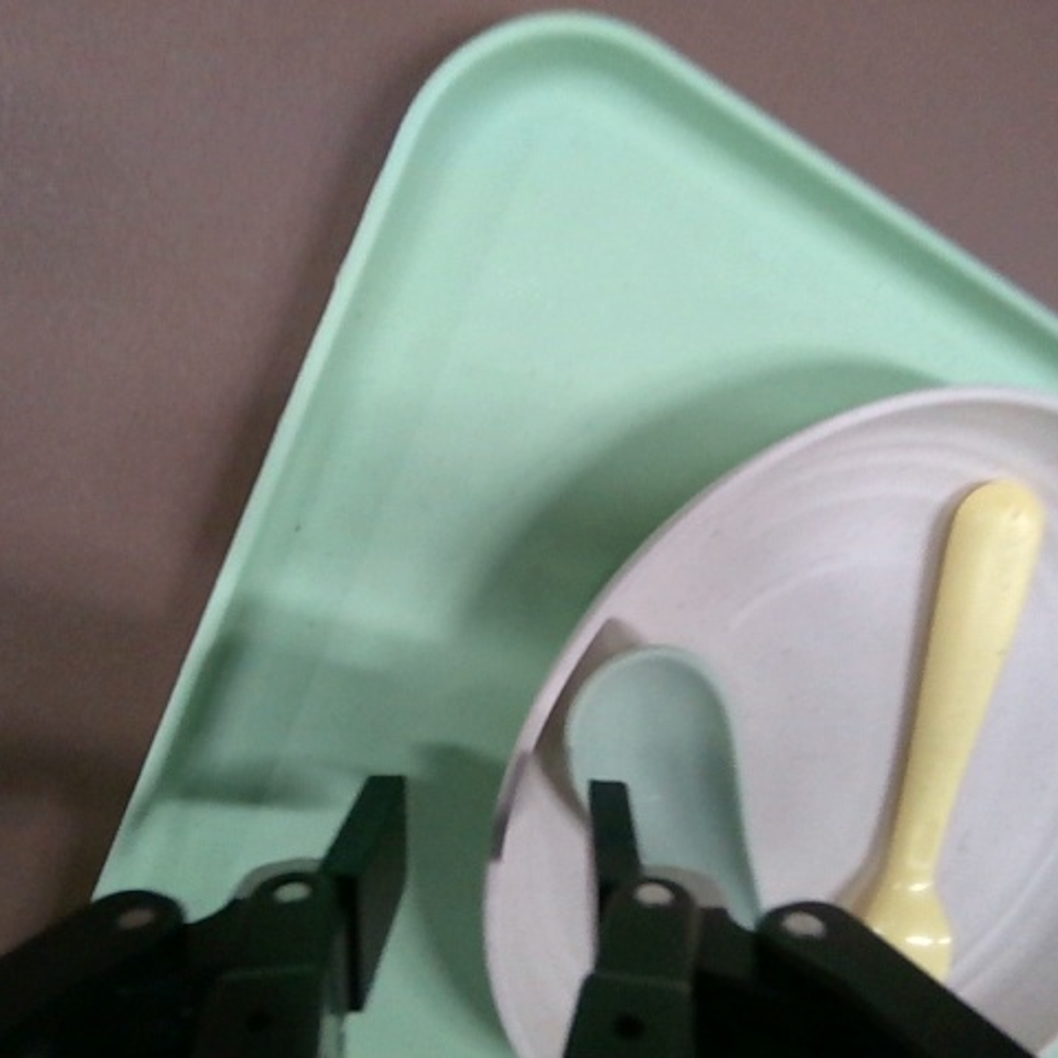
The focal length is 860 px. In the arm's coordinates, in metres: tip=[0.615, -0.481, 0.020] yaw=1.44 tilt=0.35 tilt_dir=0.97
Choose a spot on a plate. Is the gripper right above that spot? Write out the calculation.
Plate: pixel (790, 574)
Going straight down, the gripper lands at: (495, 861)
Gap right in the image ≈ 0.067 m
Gap up in the image ≈ 0.048 m
Image right, in the arm's axes = (cos(yaw), sin(yaw)) = (cos(1.44), sin(1.44)) = (0.130, 0.991)
Image up, in the arm's axes = (-sin(yaw), cos(yaw)) = (-0.991, 0.130)
Move = gap right × image right + gap up × image up = 0.067 × (0.130, 0.991) + 0.048 × (-0.991, 0.130) = (-0.039, 0.073) m
Target = tip + move = (0.615, -0.481) + (-0.039, 0.073) = (0.576, -0.408) m
Distance to move = √((-0.039)² + 0.073²) = 0.083 m
Lined up (within 0.02 m)? 0.083 ≥ 0.02, so no
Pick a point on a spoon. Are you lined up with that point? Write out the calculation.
Spoon: pixel (995, 534)
Going straight down, the gripper lands at: (495, 861)
Gap right in the image ≈ 0.114 m
Gap up in the image ≈ 0.054 m
Image right, in the arm's axes = (cos(yaw), sin(yaw)) = (cos(1.44), sin(1.44)) = (0.130, 0.991)
Image up, in the arm's axes = (-sin(yaw), cos(yaw)) = (-0.991, 0.130)
Move = gap right × image right + gap up × image up = 0.114 × (0.130, 0.991) + 0.054 × (-0.991, 0.130) = (-0.039, 0.120) m
Target = tip + move = (0.615, -0.481) + (-0.039, 0.120) = (0.576, -0.361) m
Distance to move = √((-0.039)² + 0.120²) = 0.126 m
Lined up (within 0.02 m)? 0.126 ≥ 0.02, so no
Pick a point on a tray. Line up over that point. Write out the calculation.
Tray: pixel (609, 285)
Going straight down, the gripper lands at: (495, 861)
Gap right in the image ≈ 0.030 m
Gap up in the image ≈ 0.107 m
Image right, in the arm's axes = (cos(yaw), sin(yaw)) = (cos(1.44), sin(1.44)) = (0.130, 0.991)
Image up, in the arm's axes = (-sin(yaw), cos(yaw)) = (-0.991, 0.130)
Move = gap right × image right + gap up × image up = 0.030 × (0.130, 0.991) + 0.107 × (-0.991, 0.130) = (-0.102, 0.044) m
Target = tip + move = (0.615, -0.481) + (-0.102, 0.044) = (0.513, -0.437) m
Distance to move = √((-0.102)² + 0.044²) = 0.111 m
Lined up before the move (within 0.02 m)? 0.111 ≥ 0.02, so no
